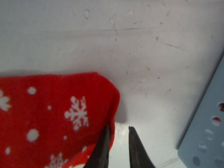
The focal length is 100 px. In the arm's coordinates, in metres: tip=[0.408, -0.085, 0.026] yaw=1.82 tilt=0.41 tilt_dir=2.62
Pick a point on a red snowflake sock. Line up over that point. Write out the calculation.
Red snowflake sock: at (38, 111)
Spot straight below the gripper: (118, 128)
Offset right in the picture ≈ -0.060 m
Offset up in the picture ≈ 0.030 m
Picture right, in the arm's axes = (cos(yaw), sin(yaw)) = (cos(1.82), sin(1.82)) = (-0.247, 0.969)
Picture up, in the arm's axes = (-sin(yaw), cos(yaw)) = (-0.969, -0.247)
Move = offset right × picture right + offset up × picture up = -0.060 × (-0.247, 0.969) + 0.030 × (-0.969, -0.247) = (-0.014, -0.066) m
New position = tip + move = (0.408, -0.085) + (-0.014, -0.066) = (0.394, -0.151) m
Length of the move = √((-0.014)² + (-0.066)²) = 0.067 m
Lined up before the move (within 0.02 m)? 0.067 ≥ 0.02, so no
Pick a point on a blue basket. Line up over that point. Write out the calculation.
Blue basket: at (221, 79)
Spot straight below the gripper: (118, 128)
Offset right in the picture ≈ 0.108 m
Offset up in the picture ≈ 0.042 m
Picture right, in the arm's axes = (cos(yaw), sin(yaw)) = (cos(1.82), sin(1.82)) = (-0.247, 0.969)
Picture up, in the arm's axes = (-sin(yaw), cos(yaw)) = (-0.969, -0.247)
Move = offset right × picture right + offset up × picture up = 0.108 × (-0.247, 0.969) + 0.042 × (-0.969, -0.247) = (-0.067, 0.094) m
New position = tip + move = (0.408, -0.085) + (-0.067, 0.094) = (0.341, 0.009) m
Length of the move = √((-0.067)² + 0.094²) = 0.115 m
Lined up before the move (within 0.02 m)? 0.115 ≥ 0.02, so no
